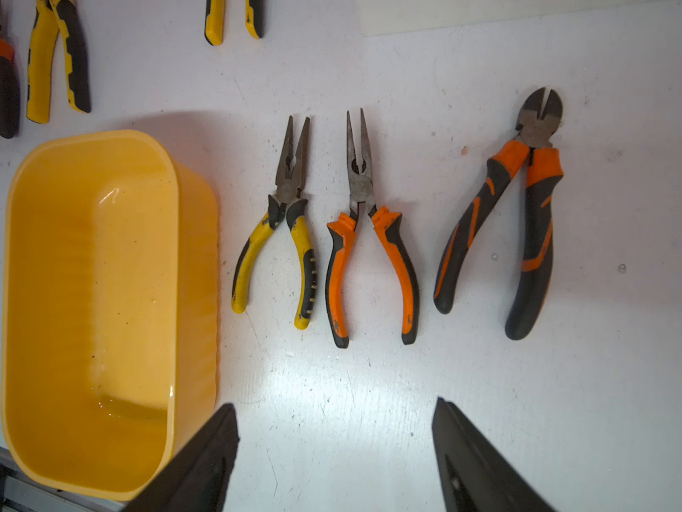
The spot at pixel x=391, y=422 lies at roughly 0.22 metres from the camera.
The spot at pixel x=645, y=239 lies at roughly 0.19 metres from the camera.
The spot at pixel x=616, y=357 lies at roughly 0.19 metres from the camera.
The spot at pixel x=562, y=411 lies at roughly 0.20 metres from the camera.
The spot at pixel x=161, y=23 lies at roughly 0.29 metres from the camera.
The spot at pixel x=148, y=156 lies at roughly 0.24 metres from the camera.
